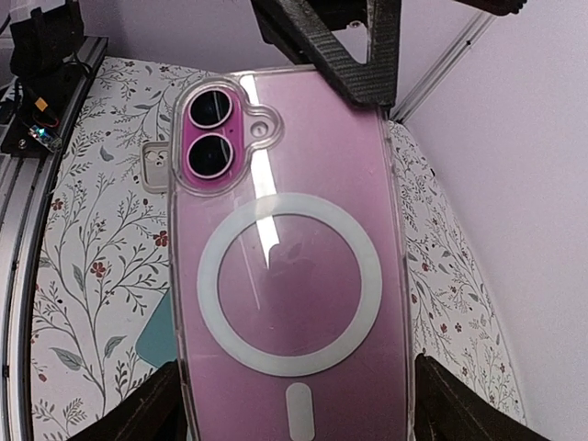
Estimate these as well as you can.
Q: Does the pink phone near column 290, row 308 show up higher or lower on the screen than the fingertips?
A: The pink phone near column 290, row 308 is higher in the picture.
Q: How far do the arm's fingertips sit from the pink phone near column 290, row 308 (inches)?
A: 1.2 inches, roughly.
